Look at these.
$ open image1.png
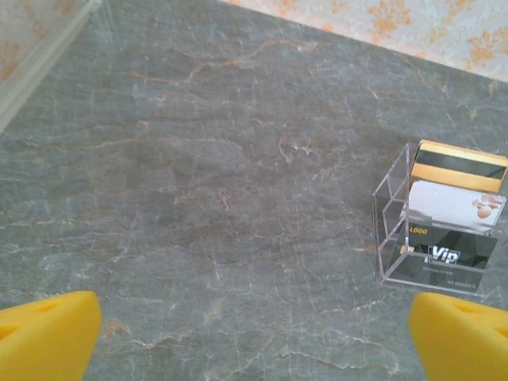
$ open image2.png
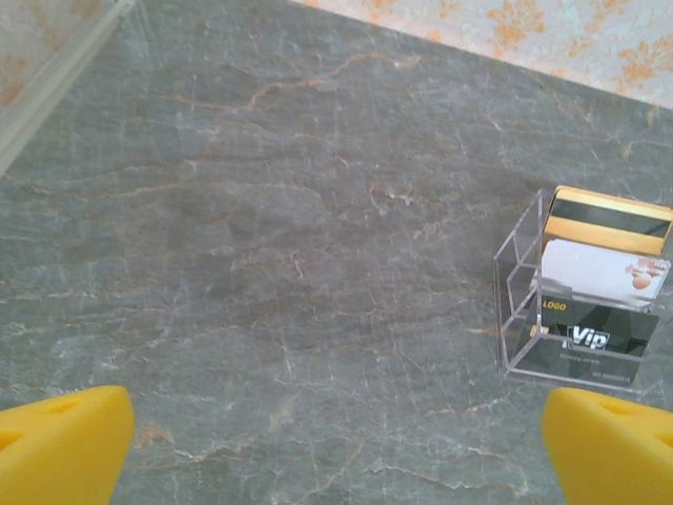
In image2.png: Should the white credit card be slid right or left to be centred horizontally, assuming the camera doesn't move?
left

